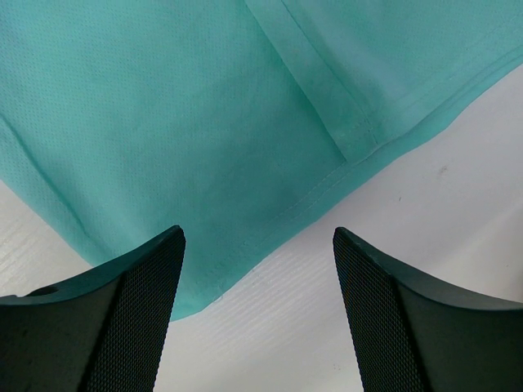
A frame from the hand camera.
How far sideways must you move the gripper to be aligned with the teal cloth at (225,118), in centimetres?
Left 1.5 centimetres.
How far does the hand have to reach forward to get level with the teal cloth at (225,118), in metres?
0.048 metres.
